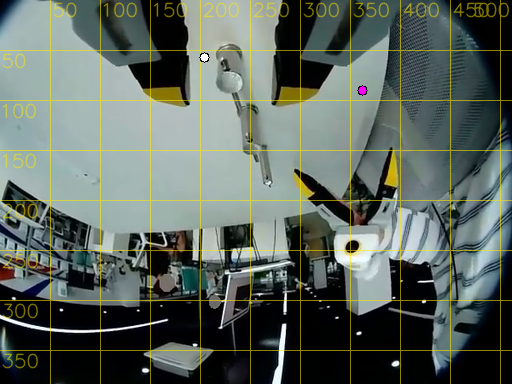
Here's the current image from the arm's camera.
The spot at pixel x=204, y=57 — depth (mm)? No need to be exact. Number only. 138
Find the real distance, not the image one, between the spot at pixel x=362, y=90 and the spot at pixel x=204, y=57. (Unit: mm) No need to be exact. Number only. 199
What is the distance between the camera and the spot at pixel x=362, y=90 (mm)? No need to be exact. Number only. 182
